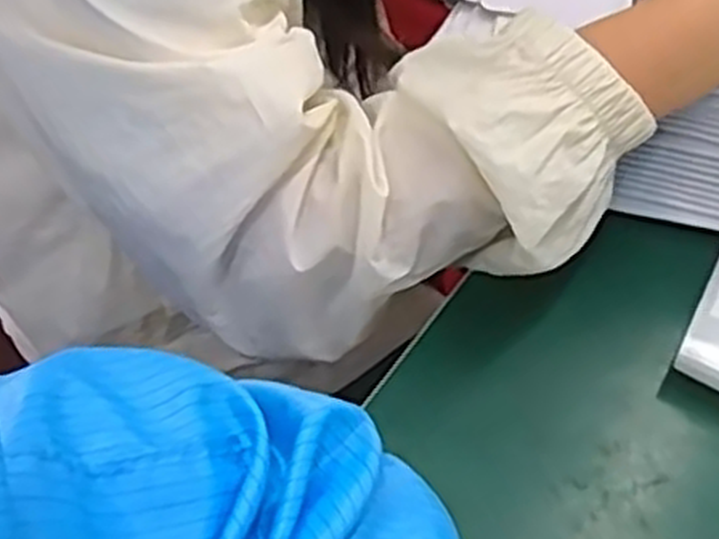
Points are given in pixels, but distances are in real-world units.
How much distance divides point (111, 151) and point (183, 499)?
17.7 cm

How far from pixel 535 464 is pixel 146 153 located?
20.9 cm

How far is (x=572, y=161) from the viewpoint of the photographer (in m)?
0.397

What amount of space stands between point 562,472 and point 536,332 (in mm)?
67

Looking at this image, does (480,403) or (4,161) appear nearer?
(480,403)

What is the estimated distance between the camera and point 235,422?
0.295 meters

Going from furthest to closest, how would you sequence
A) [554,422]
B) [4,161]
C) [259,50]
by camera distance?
[4,161]
[554,422]
[259,50]

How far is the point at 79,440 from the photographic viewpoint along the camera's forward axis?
0.261 m

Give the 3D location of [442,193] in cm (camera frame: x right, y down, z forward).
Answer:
(3.5, -3.3, 39.9)

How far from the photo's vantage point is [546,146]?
1.281 feet

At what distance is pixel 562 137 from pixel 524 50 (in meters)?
0.045

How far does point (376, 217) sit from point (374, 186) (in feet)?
0.042

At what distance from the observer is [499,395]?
421 mm

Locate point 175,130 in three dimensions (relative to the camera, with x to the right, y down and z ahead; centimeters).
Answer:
(-7.5, -5.7, 37.7)

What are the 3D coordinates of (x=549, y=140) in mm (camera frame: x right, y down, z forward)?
(80, -55, 391)

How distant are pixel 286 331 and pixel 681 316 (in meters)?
0.182

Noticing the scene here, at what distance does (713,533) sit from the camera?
0.390m

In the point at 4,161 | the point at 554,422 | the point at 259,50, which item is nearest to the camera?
the point at 259,50

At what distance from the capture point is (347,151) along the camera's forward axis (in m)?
0.396

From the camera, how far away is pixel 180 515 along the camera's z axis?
26.6 cm

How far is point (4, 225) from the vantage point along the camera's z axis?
0.564 meters
